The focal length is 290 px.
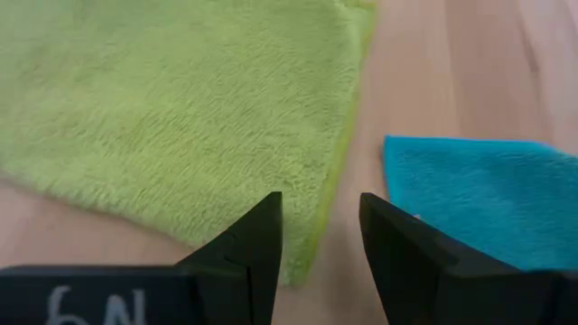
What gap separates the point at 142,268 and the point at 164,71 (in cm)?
13.9

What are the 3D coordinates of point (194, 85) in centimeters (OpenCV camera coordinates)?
(-4.9, -4.0, 15.0)

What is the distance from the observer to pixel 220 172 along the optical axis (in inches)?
5.19

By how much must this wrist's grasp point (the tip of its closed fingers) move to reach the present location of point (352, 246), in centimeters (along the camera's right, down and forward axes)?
(1.8, 1.9, 2.0)

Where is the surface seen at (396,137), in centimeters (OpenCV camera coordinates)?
(5.3, -1.3, 14.5)

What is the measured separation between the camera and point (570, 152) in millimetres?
160

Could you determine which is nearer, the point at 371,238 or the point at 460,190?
the point at 371,238

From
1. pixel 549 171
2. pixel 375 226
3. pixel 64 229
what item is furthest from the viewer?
pixel 549 171

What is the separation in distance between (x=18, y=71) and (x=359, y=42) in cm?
18.1

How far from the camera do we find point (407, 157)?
143 millimetres

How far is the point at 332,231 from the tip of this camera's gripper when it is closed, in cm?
2.7

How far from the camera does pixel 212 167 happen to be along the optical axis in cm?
13.3

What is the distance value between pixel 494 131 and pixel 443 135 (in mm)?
31

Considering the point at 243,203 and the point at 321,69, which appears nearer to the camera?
the point at 243,203

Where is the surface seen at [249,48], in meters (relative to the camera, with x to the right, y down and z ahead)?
(-0.022, -0.064, 0.162)

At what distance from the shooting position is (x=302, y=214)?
0.419 feet

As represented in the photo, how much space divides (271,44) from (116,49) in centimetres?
8.3

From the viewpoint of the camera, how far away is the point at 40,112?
0.137m

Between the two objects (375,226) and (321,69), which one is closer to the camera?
(375,226)

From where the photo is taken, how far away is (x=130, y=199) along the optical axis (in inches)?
5.06

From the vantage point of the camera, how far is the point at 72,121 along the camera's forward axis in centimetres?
13.6

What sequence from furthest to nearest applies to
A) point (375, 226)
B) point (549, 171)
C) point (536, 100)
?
point (536, 100) > point (549, 171) > point (375, 226)

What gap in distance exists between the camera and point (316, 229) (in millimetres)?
127

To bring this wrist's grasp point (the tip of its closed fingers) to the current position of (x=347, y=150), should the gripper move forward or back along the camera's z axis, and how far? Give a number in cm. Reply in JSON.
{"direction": "forward", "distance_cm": 3.8}

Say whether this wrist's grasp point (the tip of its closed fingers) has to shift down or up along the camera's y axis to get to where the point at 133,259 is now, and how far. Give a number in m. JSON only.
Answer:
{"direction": "down", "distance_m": 0.021}

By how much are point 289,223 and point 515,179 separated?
116 mm

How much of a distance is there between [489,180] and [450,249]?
0.103m
